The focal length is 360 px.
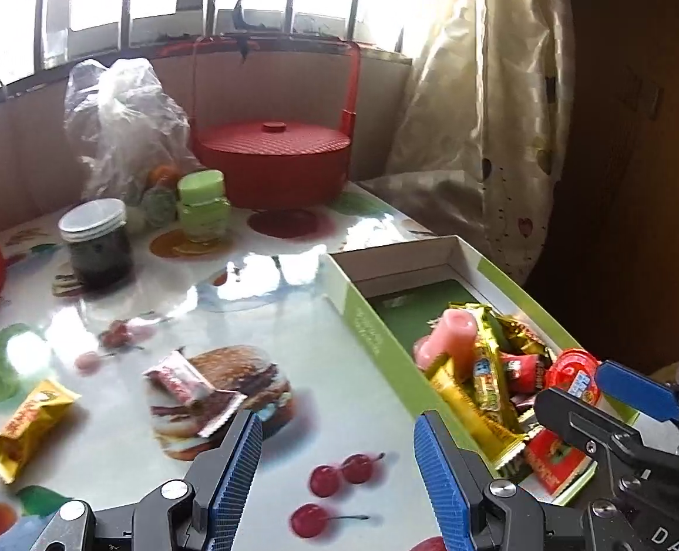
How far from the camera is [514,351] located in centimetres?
26.4

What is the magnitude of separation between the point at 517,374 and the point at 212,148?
40.5cm

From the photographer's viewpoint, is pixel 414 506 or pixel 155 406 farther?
pixel 155 406

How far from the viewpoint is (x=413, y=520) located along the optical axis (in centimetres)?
15.8

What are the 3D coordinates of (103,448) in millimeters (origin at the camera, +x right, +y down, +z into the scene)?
(-143, 98, 164)

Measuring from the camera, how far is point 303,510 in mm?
157

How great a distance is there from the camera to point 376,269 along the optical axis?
1.045 feet

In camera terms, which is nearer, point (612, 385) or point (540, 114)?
point (612, 385)

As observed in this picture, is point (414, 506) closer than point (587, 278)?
Yes

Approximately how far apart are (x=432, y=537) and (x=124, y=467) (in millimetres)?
178

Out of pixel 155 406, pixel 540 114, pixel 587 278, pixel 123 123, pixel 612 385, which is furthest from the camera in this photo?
pixel 587 278

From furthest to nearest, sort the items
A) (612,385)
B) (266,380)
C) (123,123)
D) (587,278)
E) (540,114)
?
(587,278)
(540,114)
(123,123)
(266,380)
(612,385)

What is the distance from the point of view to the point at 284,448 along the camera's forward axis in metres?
0.187

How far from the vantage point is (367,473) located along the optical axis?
0.179m

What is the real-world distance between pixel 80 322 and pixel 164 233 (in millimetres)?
153

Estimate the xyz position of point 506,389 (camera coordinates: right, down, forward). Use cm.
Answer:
(11.1, 7.2, 21.1)

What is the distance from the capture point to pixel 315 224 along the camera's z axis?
414 mm

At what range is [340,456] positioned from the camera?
0.614ft

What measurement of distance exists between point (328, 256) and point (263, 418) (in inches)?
5.34

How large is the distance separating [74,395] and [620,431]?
0.980 ft

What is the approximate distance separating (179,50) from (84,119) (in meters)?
0.208

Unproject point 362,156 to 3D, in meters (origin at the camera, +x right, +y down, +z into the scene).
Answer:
(0.050, -0.257, 0.748)

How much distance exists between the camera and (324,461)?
7.21 inches
